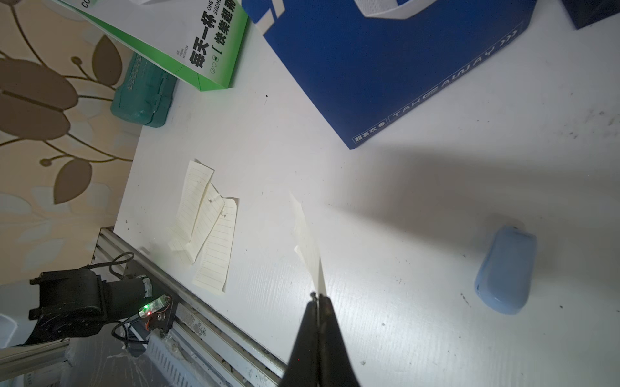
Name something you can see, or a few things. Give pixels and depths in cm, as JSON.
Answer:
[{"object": "light-blue stapler", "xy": [504, 270], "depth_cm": 16.6}]

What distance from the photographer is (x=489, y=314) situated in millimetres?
185

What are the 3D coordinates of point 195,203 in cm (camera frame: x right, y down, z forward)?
(-22.7, 2.6, 41.2)

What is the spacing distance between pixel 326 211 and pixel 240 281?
0.566 feet

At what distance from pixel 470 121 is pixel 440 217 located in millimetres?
93

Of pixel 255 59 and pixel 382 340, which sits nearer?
pixel 382 340

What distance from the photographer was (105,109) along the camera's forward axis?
22.37 inches

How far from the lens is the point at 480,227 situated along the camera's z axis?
0.648 ft

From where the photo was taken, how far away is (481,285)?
6.92 inches

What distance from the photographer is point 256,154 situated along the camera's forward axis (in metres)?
0.35

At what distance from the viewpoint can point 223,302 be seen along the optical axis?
337mm

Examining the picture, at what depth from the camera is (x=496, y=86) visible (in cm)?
20.9

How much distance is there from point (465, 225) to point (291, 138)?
23.5 centimetres

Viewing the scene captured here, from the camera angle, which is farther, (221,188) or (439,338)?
(221,188)

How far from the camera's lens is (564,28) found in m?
0.19

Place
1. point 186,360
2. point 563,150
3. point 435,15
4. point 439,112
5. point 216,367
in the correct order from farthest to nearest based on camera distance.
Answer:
point 186,360
point 216,367
point 439,112
point 563,150
point 435,15

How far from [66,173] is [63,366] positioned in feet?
1.56

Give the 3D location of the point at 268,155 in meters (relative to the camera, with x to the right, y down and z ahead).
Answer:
(-0.073, -0.049, 0.340)
